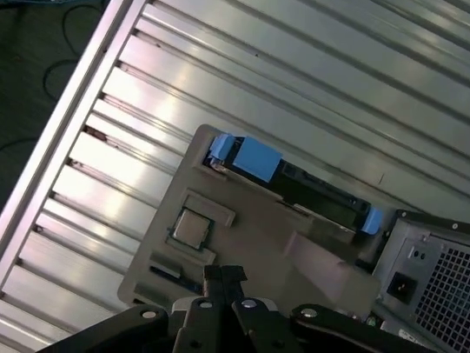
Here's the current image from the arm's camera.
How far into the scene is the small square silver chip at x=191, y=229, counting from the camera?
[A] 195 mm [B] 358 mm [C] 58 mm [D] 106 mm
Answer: [B]
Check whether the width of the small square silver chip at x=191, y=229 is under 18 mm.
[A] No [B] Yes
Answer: [A]
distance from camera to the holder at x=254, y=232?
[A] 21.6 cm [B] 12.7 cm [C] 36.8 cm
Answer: [C]
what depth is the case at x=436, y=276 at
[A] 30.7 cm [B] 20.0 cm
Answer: [A]
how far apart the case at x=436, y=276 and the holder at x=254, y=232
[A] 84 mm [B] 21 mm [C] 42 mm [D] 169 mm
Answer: [D]
